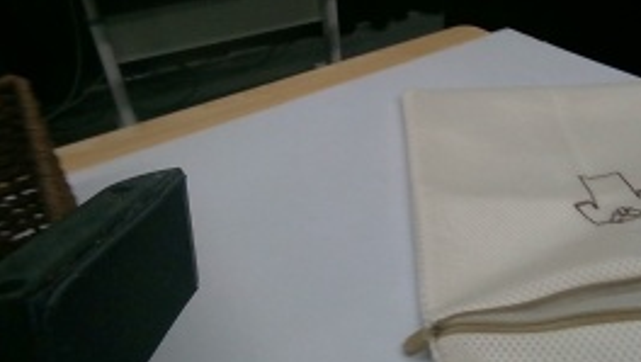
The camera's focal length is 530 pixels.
Operator: Is the camera closer to the spot at pixel (x=100, y=13) than to the spot at pixel (x=263, y=246)?
A: Yes B: No
Robot: B
Operator: Is the camera closer to the spot at pixel (x=637, y=336) than to the bag seen at (x=559, y=151)?
A: No B: Yes
Robot: B
Operator: Is the camera closer to the spot at pixel (x=241, y=154) than to the spot at pixel (x=411, y=205)?
A: No B: Yes
Robot: A
Operator: Is the camera closer to the spot at pixel (x=185, y=268) than to the spot at pixel (x=178, y=149)?
A: Yes B: No
Robot: A
